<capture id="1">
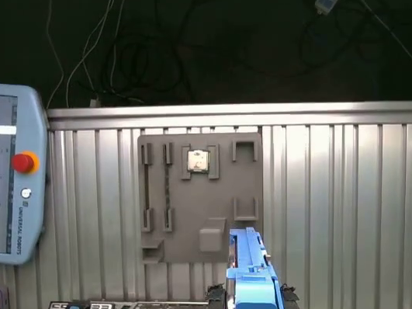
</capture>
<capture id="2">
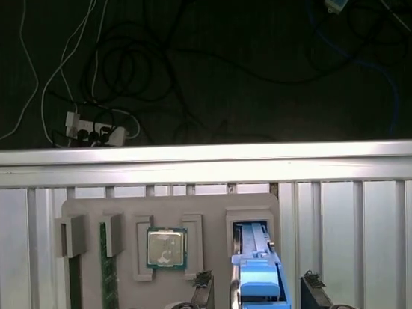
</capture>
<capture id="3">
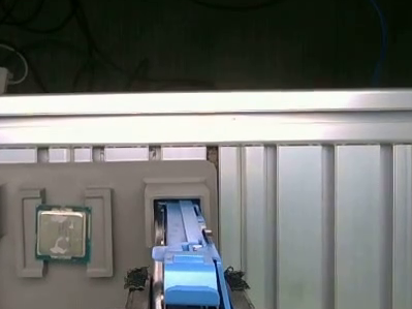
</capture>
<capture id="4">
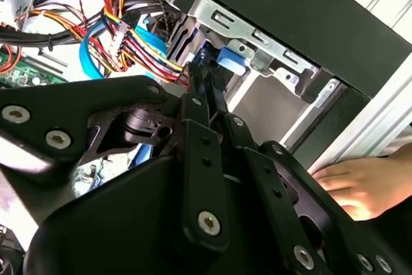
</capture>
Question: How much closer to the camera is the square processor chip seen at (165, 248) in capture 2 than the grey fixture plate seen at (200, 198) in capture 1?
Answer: 25.0 cm

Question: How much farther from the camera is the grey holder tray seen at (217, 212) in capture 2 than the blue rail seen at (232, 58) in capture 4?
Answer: 11.5 cm

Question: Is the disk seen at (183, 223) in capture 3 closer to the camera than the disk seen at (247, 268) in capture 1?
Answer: nope

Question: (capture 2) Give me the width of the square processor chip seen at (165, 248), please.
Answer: 3.6 cm

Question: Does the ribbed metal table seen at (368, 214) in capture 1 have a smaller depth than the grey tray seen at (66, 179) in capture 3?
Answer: nope

